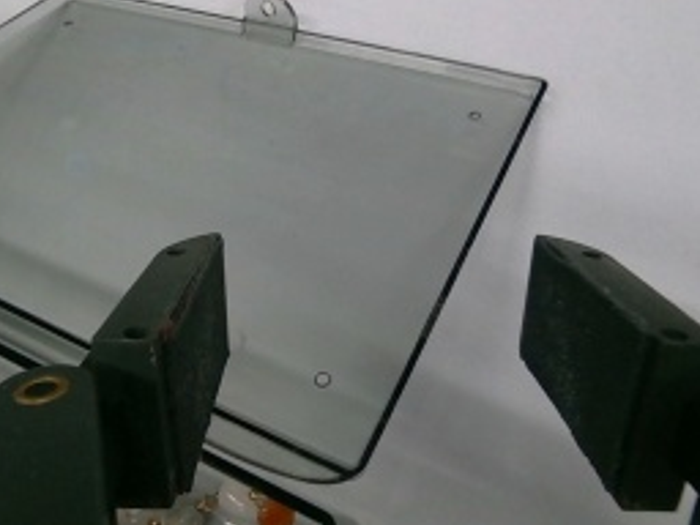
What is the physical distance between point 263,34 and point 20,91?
0.303ft

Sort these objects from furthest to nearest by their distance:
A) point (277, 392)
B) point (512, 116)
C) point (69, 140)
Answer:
point (69, 140), point (512, 116), point (277, 392)

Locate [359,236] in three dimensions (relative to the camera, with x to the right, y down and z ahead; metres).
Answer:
(0.003, -0.007, 0.161)

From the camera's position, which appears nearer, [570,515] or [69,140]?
[570,515]

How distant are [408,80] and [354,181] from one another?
0.038 meters

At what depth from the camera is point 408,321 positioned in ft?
0.490

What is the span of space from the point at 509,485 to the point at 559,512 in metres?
0.011

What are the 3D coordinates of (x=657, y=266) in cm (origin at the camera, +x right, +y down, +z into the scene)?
(7.3, 0.1, 14.5)

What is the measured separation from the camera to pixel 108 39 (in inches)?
8.35

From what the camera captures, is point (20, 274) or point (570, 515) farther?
point (20, 274)

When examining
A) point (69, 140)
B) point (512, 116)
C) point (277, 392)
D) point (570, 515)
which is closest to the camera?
point (570, 515)

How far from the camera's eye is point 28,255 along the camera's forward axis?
0.585 feet

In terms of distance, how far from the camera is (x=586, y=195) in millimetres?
155

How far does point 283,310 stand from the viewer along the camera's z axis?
156 millimetres

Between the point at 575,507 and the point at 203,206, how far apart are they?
0.404ft

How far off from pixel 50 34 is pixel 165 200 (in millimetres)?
98

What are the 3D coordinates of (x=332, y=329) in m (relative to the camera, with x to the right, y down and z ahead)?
(-0.005, 0.017, 0.152)

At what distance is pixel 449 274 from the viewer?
0.500ft

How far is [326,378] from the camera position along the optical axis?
0.147 metres

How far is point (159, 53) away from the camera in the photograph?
0.204 meters

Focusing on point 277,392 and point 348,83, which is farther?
point 348,83

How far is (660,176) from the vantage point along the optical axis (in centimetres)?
15.4

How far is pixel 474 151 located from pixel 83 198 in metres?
0.120
